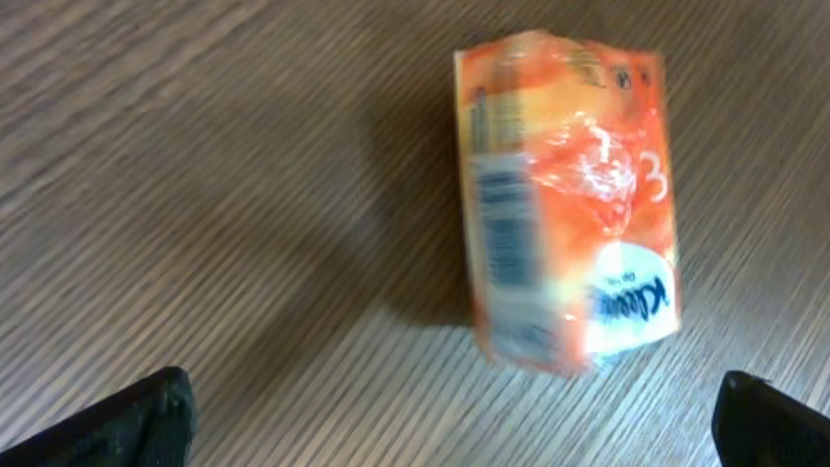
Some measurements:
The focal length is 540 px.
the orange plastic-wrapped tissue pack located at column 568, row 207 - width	2 inches
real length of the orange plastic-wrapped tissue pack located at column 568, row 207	3 inches
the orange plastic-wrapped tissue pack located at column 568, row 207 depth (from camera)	5 inches
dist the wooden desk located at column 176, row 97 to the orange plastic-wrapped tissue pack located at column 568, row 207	3 inches
